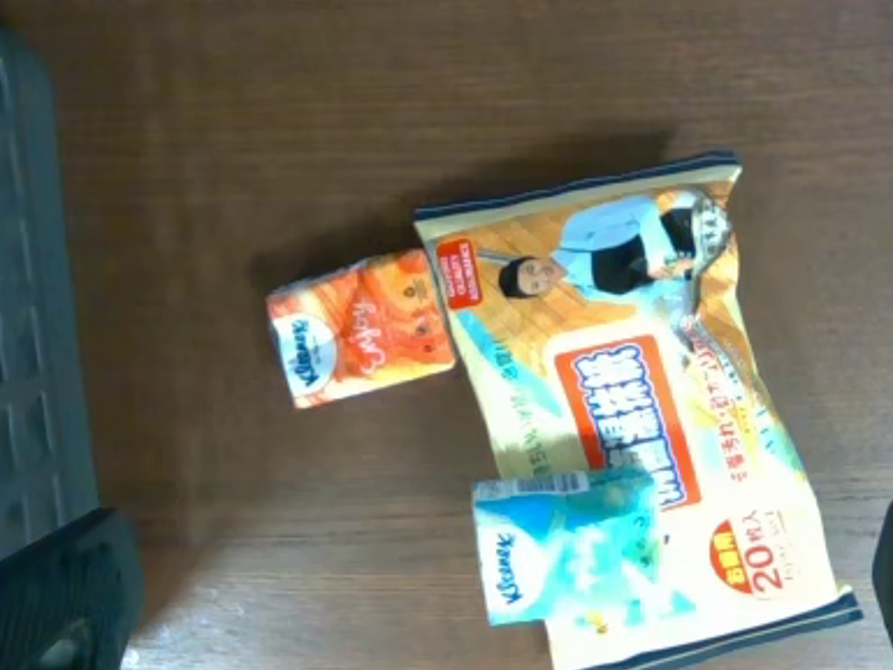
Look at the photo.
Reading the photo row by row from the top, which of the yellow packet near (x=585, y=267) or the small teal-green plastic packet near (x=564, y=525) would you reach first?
The yellow packet

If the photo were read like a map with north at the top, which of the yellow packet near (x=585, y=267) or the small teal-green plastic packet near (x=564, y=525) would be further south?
The small teal-green plastic packet

